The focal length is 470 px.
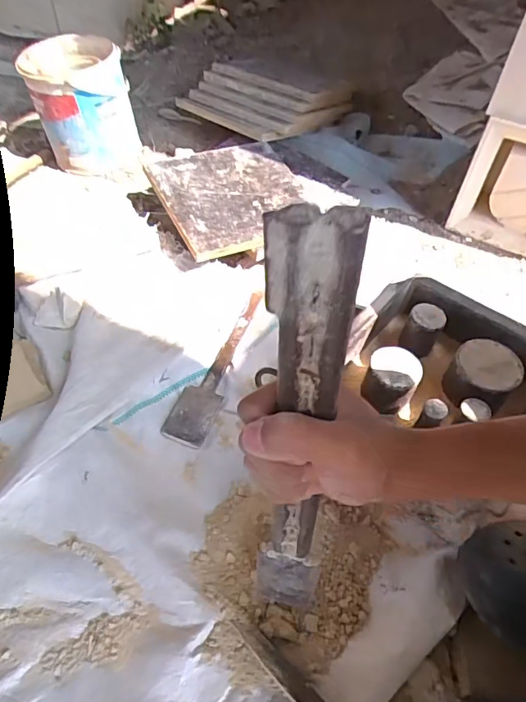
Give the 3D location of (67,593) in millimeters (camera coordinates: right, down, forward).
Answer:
(-204, 252, 487)

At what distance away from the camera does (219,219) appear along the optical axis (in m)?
0.737

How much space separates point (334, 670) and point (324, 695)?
2.2cm

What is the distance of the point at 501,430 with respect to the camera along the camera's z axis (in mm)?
275

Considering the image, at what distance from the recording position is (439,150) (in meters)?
0.980

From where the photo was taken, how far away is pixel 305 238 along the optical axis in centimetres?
16.5

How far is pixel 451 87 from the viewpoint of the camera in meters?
1.137

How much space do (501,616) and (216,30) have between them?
1366 mm

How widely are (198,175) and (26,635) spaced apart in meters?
0.669

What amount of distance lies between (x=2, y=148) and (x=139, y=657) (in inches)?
37.83

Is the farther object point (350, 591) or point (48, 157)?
point (48, 157)

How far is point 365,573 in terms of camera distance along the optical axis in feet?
1.649

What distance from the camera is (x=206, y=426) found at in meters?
0.598

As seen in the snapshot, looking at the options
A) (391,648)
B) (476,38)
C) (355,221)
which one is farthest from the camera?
(476,38)

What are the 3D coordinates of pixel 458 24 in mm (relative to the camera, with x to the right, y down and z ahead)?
(611, -1021, 1460)

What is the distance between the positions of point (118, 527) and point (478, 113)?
1.075m

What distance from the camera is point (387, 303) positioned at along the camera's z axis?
58.8cm

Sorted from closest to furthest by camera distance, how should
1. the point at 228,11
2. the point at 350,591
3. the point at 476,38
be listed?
1. the point at 350,591
2. the point at 228,11
3. the point at 476,38

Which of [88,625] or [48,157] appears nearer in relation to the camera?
[88,625]

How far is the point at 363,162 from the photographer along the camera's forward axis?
92.0 cm

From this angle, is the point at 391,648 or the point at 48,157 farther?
the point at 48,157

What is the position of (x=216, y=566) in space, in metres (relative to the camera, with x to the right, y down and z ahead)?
(-0.050, 0.231, 0.502)

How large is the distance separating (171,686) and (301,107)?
91.1 centimetres
